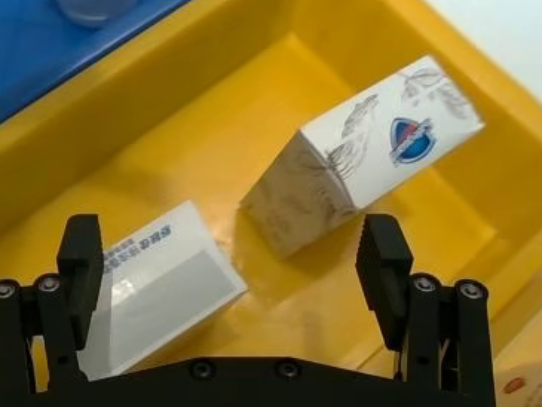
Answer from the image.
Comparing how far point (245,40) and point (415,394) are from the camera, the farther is point (245,40).
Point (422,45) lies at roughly 11 in from the camera.
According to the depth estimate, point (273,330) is 12 in from the camera.
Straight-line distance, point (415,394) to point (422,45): 8 in.
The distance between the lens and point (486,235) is 13 in.
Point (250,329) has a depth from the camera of 11 in.
